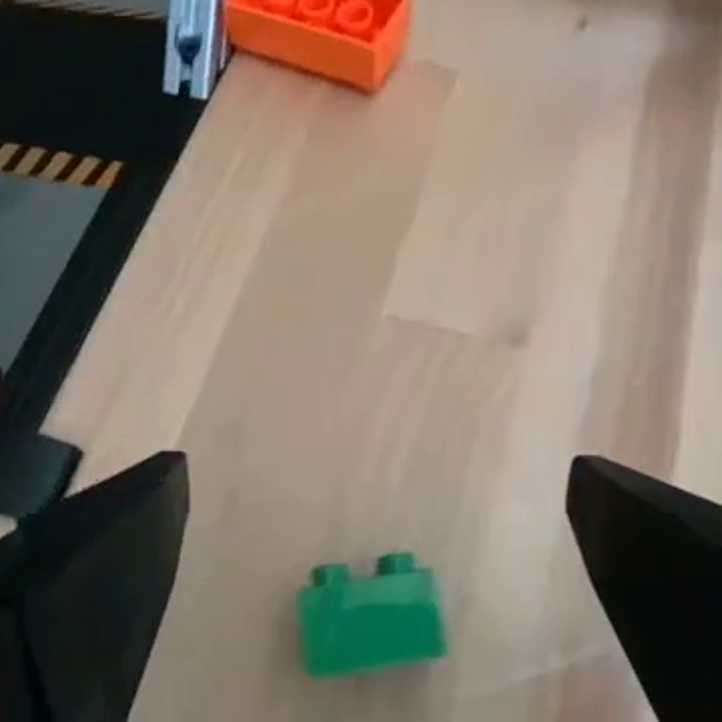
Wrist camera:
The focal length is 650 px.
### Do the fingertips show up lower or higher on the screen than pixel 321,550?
Higher.

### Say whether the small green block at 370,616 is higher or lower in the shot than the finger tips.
Lower.

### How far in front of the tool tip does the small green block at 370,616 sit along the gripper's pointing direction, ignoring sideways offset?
0.020 m.

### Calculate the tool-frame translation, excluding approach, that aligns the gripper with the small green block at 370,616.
Left: 0.002 m; down: 0.047 m.

